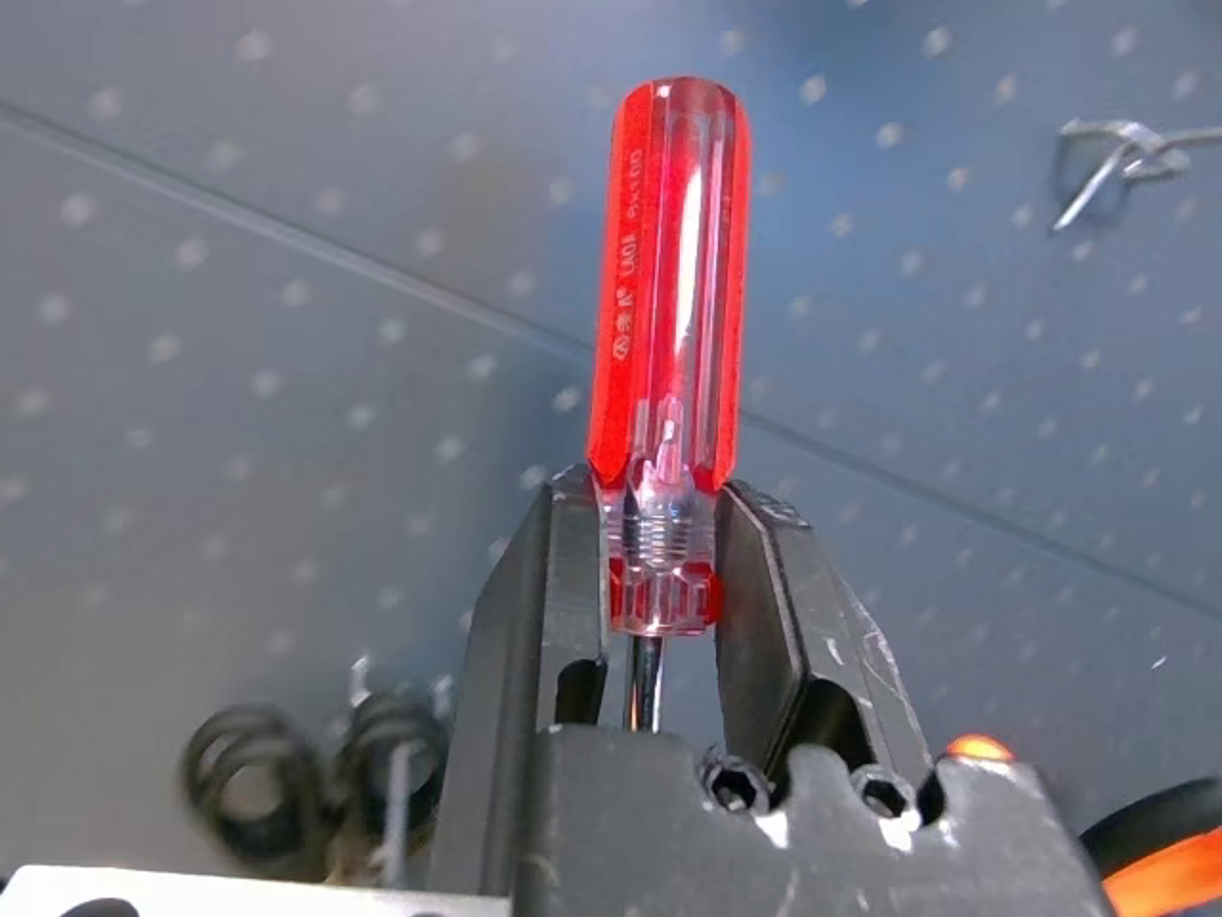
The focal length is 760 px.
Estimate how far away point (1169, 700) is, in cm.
29.2
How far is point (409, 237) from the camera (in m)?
0.19
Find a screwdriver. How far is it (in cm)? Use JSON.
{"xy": [669, 344], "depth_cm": 12.0}
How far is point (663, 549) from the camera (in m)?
0.12
